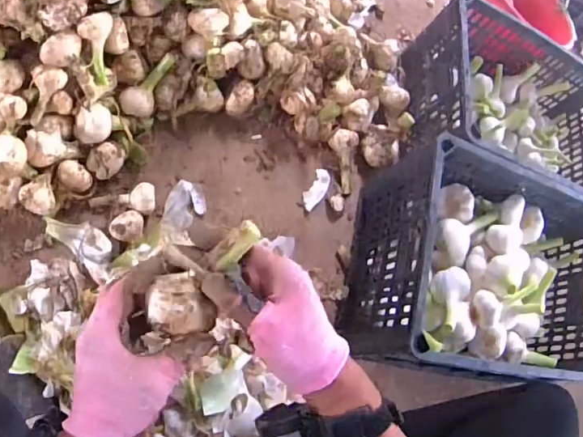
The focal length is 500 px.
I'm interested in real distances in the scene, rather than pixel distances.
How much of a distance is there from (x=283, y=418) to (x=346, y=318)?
0.44 meters

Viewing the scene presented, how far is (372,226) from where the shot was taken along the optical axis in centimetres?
81.0

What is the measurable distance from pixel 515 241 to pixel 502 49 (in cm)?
40.2

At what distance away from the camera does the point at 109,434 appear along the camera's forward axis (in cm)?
30.4

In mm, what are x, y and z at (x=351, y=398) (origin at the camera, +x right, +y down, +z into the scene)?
(51, 134, 356)

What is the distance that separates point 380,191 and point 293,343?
51.4 cm

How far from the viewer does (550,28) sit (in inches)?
39.21

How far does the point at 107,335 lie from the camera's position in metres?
0.33

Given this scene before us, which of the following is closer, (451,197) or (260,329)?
(260,329)

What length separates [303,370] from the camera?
0.34 meters

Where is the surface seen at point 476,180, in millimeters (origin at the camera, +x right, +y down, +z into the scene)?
(314, -50, 791)

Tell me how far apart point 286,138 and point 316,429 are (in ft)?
1.89

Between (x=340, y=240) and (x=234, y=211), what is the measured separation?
7.37 inches

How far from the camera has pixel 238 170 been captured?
2.632ft

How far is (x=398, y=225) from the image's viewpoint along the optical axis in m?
0.74

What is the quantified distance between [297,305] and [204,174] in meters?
0.47

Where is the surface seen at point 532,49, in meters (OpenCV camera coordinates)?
(0.506, -0.300, 0.879)

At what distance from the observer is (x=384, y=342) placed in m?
0.67

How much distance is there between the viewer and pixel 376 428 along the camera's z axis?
35.5cm
